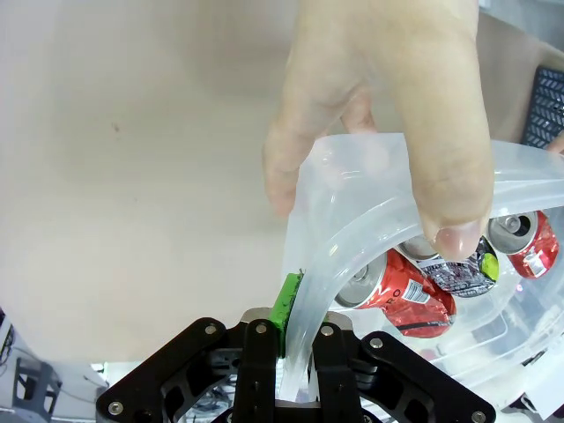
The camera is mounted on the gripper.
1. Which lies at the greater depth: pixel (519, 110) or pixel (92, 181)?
pixel (519, 110)
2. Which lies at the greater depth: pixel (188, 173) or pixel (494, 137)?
pixel (494, 137)
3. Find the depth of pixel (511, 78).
36.8 centimeters
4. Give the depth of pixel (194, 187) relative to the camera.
36.8 centimeters
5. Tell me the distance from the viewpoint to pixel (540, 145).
37.2 centimeters
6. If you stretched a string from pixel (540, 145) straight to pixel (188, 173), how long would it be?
51.4 centimeters
